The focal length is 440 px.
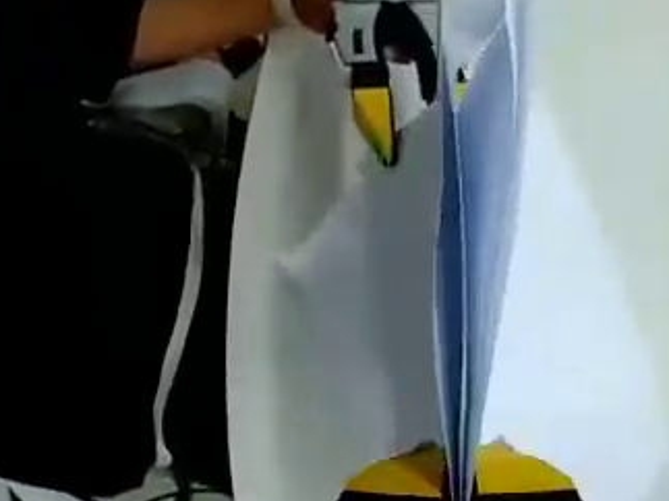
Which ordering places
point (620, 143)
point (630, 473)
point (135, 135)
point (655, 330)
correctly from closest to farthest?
point (630, 473)
point (655, 330)
point (620, 143)
point (135, 135)

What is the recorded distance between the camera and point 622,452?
26.0 centimetres

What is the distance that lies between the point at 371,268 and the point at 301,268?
0.055m

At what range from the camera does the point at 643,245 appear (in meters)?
0.308

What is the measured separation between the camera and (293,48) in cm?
41.3

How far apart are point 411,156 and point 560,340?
0.194m

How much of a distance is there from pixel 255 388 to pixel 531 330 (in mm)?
213

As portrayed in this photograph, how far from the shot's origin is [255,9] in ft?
1.242

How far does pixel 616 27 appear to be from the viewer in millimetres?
388

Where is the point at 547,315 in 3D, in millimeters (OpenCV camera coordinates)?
(161, 51, 303)

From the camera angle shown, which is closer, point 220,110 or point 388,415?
point 388,415

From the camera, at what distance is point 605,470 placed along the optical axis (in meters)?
0.258

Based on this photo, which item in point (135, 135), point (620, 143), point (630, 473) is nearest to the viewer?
point (630, 473)

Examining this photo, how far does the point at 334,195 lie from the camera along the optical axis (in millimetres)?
355

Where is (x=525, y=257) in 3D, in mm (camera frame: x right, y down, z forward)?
(148, 6, 319)

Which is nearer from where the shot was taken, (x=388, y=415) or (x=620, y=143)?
(x=388, y=415)

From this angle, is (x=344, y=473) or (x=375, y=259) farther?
(x=375, y=259)

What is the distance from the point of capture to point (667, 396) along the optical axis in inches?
10.47

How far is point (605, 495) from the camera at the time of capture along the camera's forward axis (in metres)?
0.252

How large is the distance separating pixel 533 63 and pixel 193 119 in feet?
1.361

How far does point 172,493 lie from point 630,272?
52.7 centimetres

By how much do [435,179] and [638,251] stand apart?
0.189m

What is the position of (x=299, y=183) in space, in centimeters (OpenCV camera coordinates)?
(-3.1, -5.5, 36.2)
